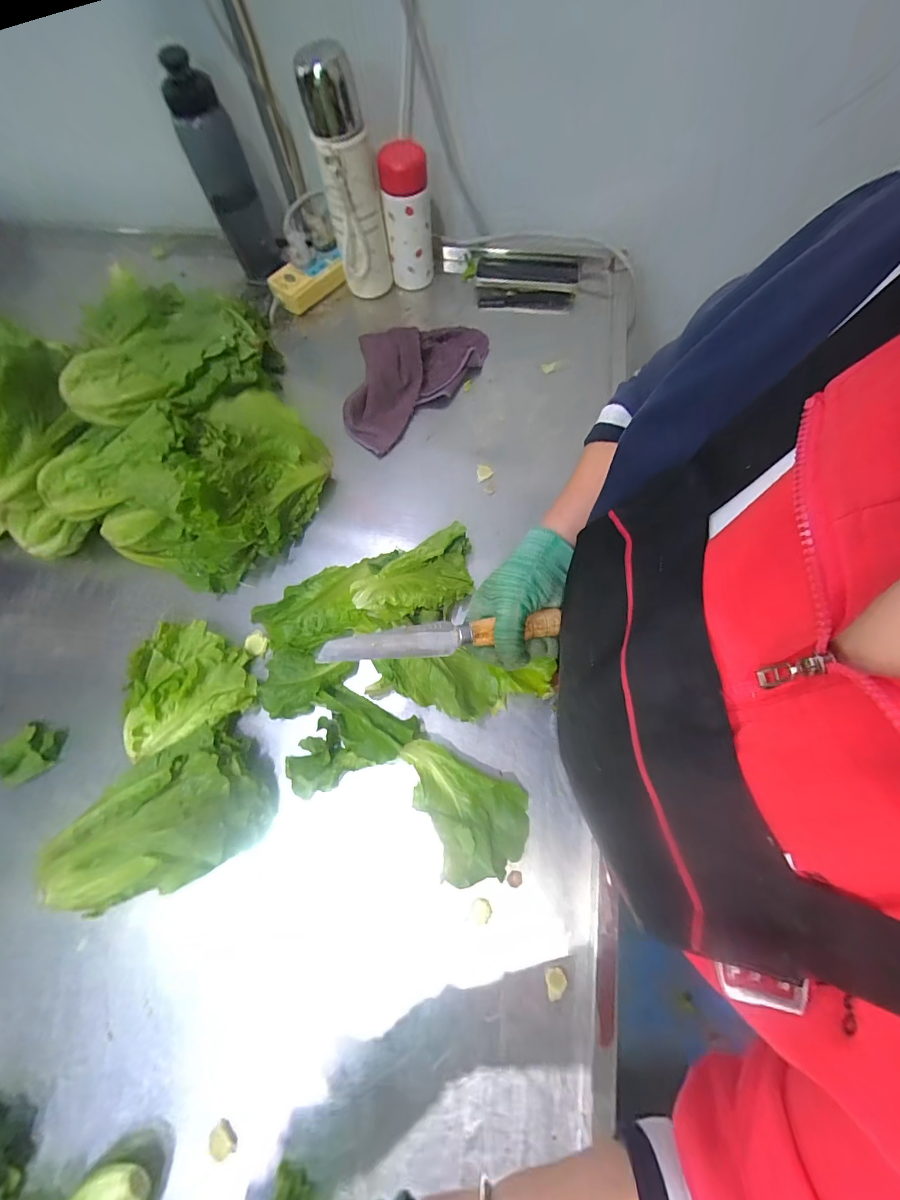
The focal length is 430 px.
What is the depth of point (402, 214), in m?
0.607
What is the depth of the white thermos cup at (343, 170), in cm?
59.4
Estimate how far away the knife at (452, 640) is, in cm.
35.8
